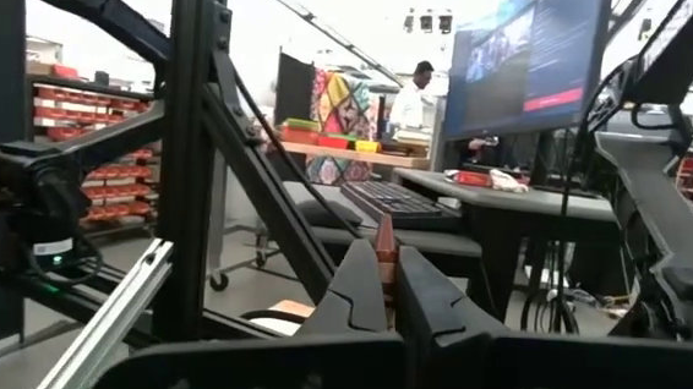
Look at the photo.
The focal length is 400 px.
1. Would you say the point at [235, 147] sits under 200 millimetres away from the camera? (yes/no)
no
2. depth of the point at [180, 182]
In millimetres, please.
309 millimetres
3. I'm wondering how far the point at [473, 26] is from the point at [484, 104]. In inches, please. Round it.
11 inches
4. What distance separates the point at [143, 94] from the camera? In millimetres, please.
2949 millimetres
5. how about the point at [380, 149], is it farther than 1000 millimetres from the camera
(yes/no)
yes
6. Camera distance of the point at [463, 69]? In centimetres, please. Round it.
110 centimetres
